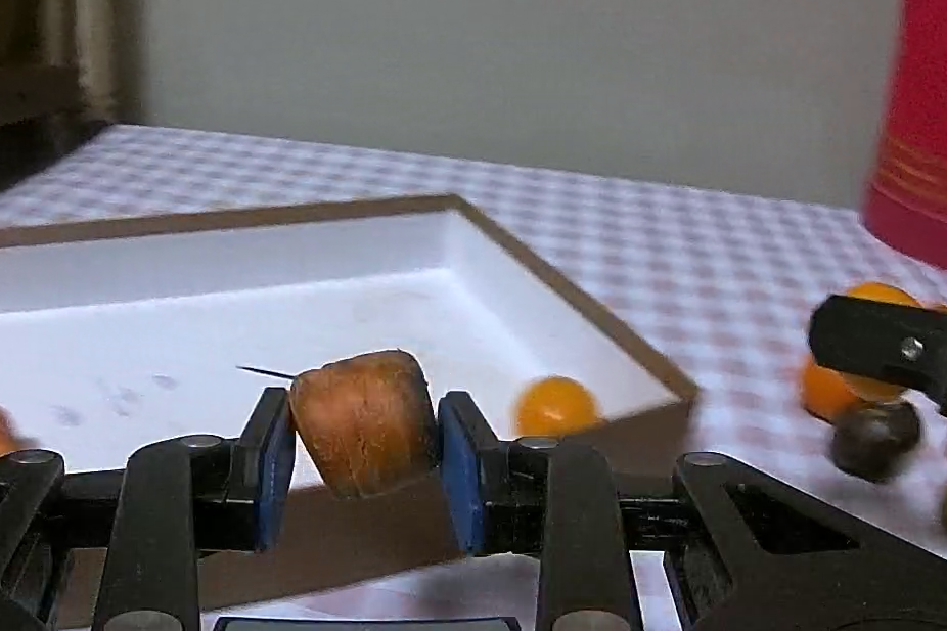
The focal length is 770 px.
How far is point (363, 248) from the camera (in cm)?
41.2
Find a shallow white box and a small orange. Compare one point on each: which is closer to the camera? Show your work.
Shallow white box: pixel (115, 337), depth ≈ 34.6 cm
Small orange: pixel (552, 406), depth ≈ 26.7 cm
Depths: 26.7 < 34.6
Closer: small orange
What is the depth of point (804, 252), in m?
0.484
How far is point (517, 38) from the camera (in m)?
0.641
